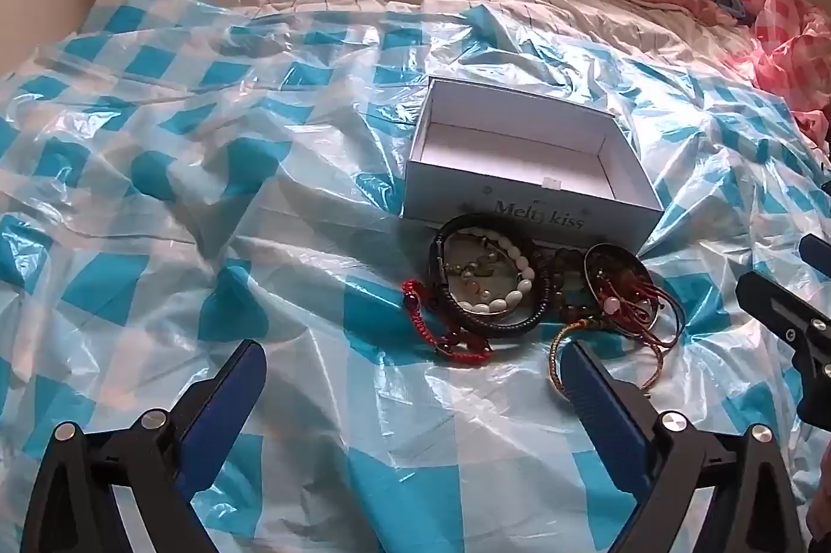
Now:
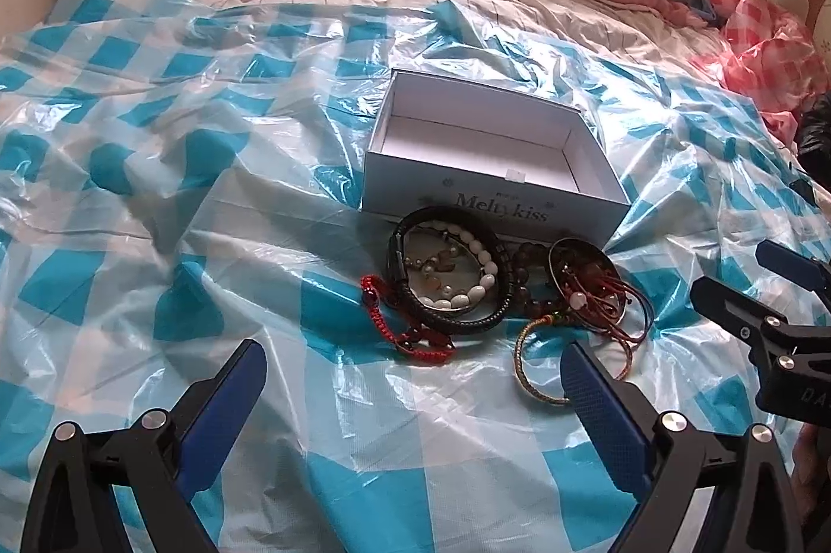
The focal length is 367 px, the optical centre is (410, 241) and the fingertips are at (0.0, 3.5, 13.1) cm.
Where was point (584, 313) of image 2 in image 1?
[617, 318]
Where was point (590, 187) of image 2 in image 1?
[624, 192]
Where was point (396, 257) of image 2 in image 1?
[436, 262]
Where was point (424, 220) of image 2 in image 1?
[463, 226]
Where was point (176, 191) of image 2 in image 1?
[220, 198]
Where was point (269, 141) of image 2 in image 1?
[311, 150]
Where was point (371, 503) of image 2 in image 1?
[405, 498]
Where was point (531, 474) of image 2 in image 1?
[560, 474]
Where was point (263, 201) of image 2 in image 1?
[307, 209]
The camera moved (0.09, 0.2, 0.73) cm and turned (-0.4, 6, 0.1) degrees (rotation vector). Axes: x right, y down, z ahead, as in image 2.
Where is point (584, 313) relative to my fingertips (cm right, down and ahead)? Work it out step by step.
Match in image 1: (617, 318)
Lens distortion: too large to triangulate
Depth by eye ≈ 20.0 cm
Right of the camera ≈ 10.5 cm
Down from the camera ≈ 4.4 cm
Offset = (right, down, depth) - fingertips = (10.5, 4.4, 20.0) - (0.0, 3.5, 13.1) = (10.5, 0.9, 6.9) cm
Between the fingers? no
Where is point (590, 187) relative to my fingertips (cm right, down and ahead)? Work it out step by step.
Match in image 1: (624, 192)
Lens distortion: too large to triangulate
Depth by eye ≈ 27.4 cm
Right of the camera ≈ 14.8 cm
Down from the camera ≈ -4.5 cm
Offset = (right, down, depth) - fingertips = (14.8, -4.5, 27.4) - (0.0, 3.5, 13.1) = (14.8, -8.0, 14.3) cm
Between the fingers? no
